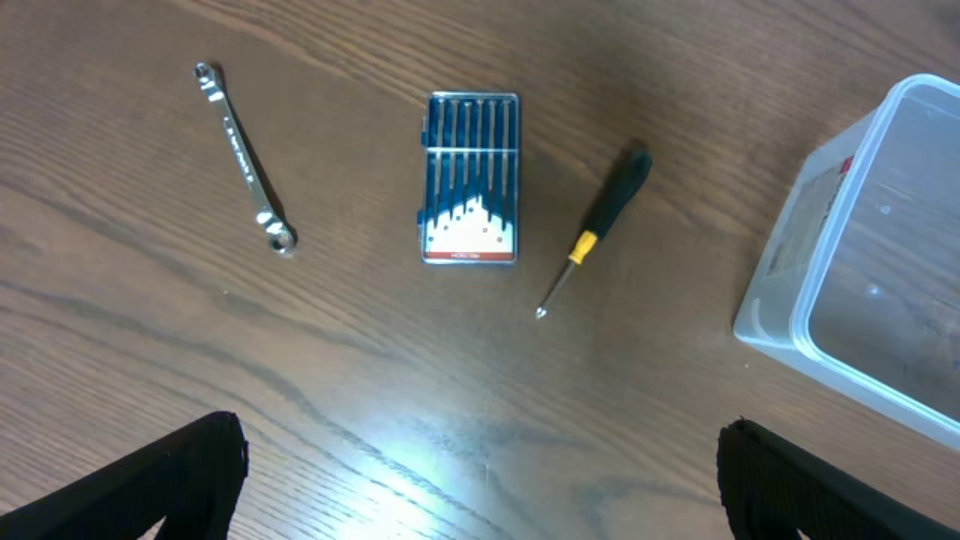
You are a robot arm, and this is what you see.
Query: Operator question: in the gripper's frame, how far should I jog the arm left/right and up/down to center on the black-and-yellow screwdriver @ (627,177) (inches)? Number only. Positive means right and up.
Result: 4.4, -1.1
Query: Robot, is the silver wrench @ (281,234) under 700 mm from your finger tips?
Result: yes
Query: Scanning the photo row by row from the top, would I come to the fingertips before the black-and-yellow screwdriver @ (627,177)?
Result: no
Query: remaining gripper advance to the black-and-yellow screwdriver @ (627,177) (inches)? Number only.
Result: 11.7
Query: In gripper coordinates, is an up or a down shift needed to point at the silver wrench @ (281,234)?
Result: down
